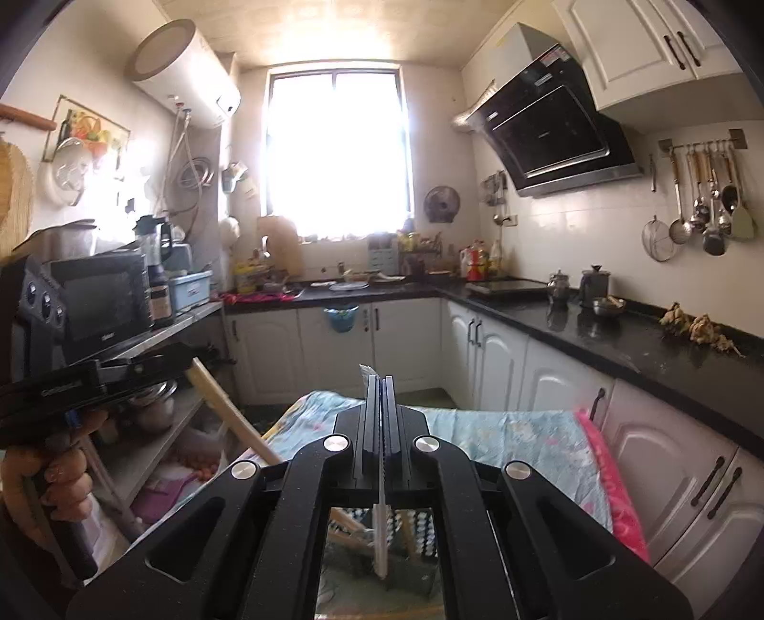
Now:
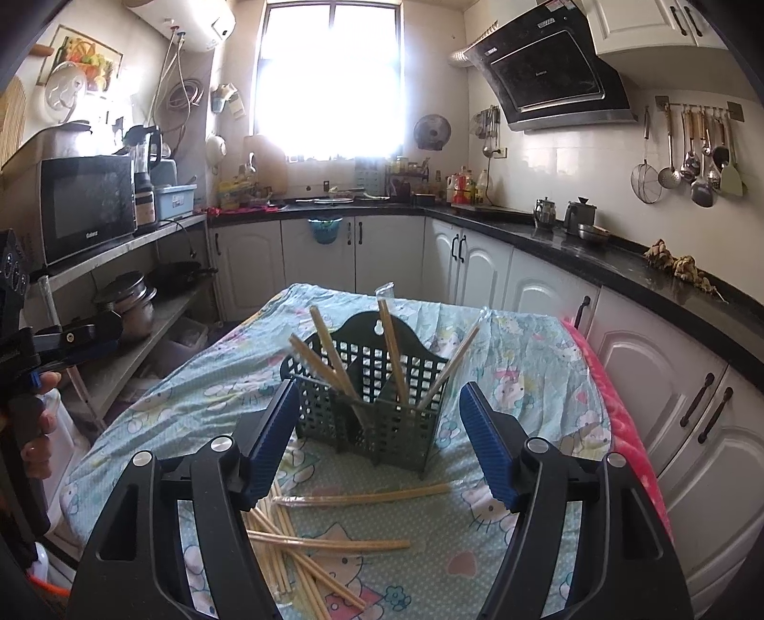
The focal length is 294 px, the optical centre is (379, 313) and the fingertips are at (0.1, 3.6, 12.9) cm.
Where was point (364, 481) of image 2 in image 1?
[377, 603]
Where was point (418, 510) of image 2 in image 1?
out of view
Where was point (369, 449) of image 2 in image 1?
[381, 577]
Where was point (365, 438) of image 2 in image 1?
[376, 571]
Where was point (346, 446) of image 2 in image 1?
[361, 574]
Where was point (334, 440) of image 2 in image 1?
[350, 569]
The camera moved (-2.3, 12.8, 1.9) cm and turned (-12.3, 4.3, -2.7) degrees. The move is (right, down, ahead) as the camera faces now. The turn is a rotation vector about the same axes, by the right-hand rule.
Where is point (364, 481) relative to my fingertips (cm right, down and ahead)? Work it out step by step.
Match in image 1: (377, 603)
Lens distortion: too large to triangulate
Depth ≈ 29.2 cm
Right of the camera ≈ -1.7 cm
Down from the camera ≈ 19.0 cm
Offset = (right, down, depth) - fingertips = (-1.7, 19.0, 29.2) - (0.1, 3.6, 12.9) = (-1.8, 15.4, 16.3) cm
Between the fingers? no
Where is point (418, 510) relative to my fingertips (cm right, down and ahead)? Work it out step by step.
Match in image 1: out of view, so can't triangulate
Depth ≈ 25.6 cm
Right of the camera ≈ 4.0 cm
Down from the camera ≈ 20.7 cm
Offset = (right, down, depth) - fingertips = (4.0, 20.7, 25.6) - (0.1, 3.6, 12.9) = (3.9, 17.1, 12.7) cm
Between the fingers? no
